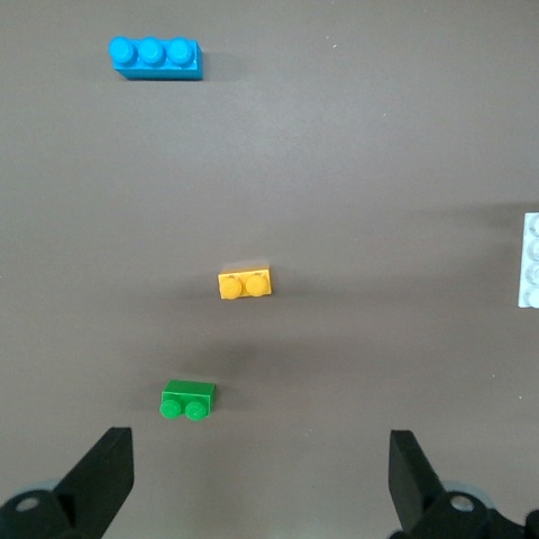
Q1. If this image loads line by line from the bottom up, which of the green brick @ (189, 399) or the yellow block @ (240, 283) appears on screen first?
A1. The green brick.

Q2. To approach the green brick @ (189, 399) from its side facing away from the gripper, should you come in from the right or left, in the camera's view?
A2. Left.

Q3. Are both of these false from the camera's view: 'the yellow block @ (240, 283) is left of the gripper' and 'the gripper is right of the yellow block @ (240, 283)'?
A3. No.

